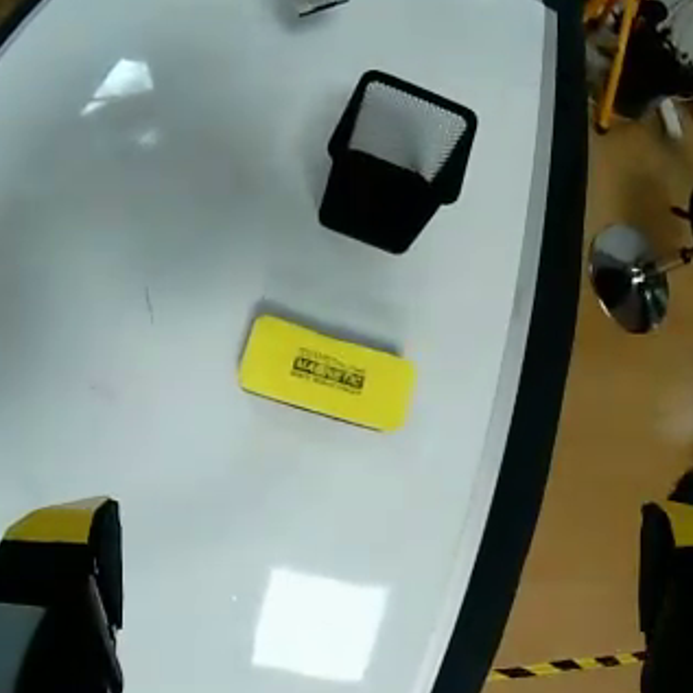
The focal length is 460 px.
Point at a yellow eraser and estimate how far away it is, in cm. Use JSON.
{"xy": [298, 366], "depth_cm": 28.4}
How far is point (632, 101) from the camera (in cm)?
154.4
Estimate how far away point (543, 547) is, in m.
1.114
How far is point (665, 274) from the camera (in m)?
1.449
